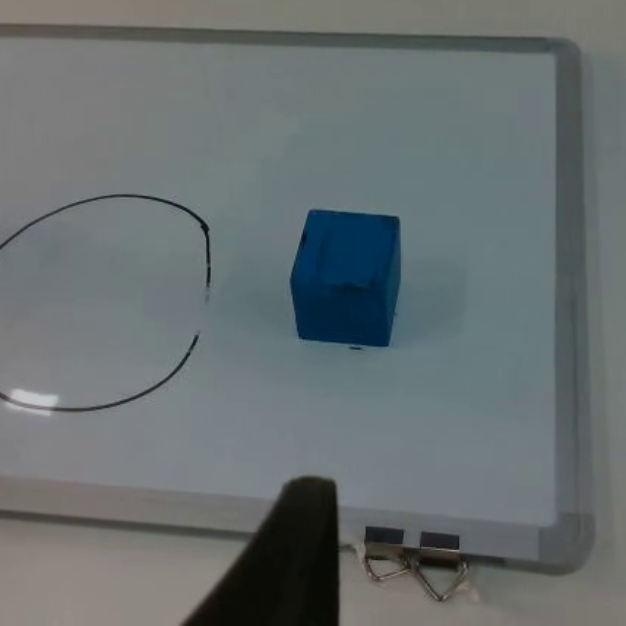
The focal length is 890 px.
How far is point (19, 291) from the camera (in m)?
0.505
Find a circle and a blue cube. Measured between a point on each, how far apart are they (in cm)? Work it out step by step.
Circle: at (78, 302), depth ≈ 49.7 cm
Blue cube: at (345, 277), depth ≈ 43.0 cm
Gap across the image ≈ 15.1 cm
Depth gap = 49.7 - 43.0 = 6.7 cm
Distance = √(gap across the image² + depth gap²) = √(15.1² + 6.7²) = 16.5 cm
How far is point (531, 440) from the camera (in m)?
0.424
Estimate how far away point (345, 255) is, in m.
0.439
